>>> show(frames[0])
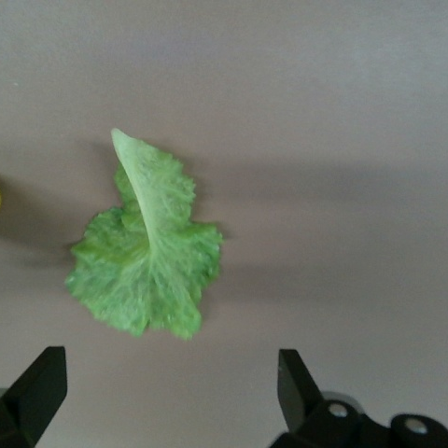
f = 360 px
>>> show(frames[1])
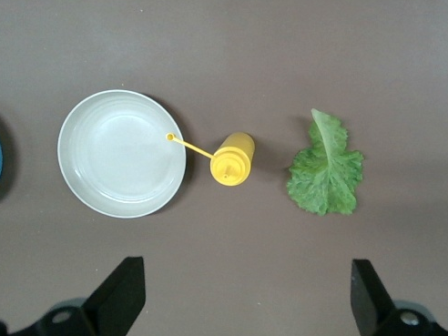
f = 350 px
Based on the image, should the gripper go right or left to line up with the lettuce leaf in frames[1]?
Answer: right
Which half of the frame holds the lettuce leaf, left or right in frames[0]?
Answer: left
